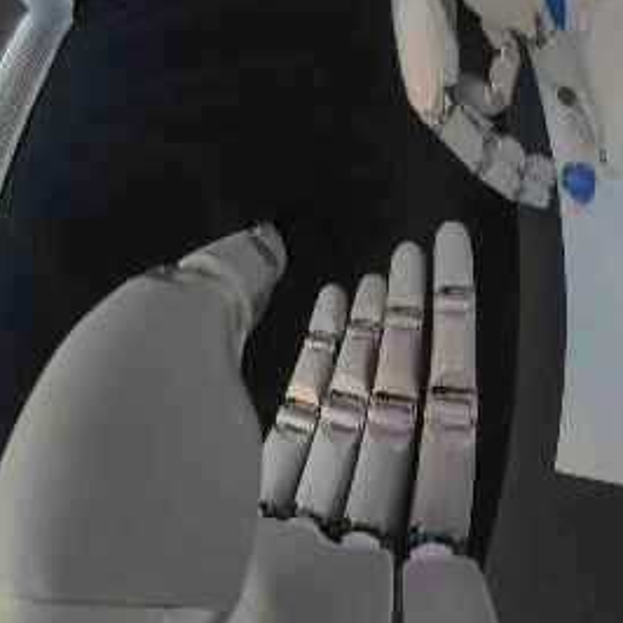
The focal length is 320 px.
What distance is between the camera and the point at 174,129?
0.642 metres

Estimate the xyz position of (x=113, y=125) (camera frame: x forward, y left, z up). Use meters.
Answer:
(0.695, 0.512, 0.423)

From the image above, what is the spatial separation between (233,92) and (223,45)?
6.75 inches

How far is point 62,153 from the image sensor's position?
0.716 meters

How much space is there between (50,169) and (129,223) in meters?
0.459

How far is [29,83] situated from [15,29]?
0.264 meters

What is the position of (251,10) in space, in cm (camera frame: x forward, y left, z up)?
(71.0, 11.8, 65.2)

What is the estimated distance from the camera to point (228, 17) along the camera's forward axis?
72.6cm

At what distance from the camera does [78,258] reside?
0.593 m

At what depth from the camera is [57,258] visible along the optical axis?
0.608 metres

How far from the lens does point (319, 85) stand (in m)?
0.583

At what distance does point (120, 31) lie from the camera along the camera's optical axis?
0.849 metres

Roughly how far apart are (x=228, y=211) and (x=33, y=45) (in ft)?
4.281

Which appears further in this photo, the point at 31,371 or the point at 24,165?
the point at 24,165

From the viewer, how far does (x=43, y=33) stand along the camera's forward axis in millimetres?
863

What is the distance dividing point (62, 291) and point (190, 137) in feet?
1.374

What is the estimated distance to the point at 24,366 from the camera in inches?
21.62

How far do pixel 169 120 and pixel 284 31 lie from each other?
32.7 centimetres

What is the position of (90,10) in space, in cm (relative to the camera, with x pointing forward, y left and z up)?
(99.6, 94.4, 118.8)
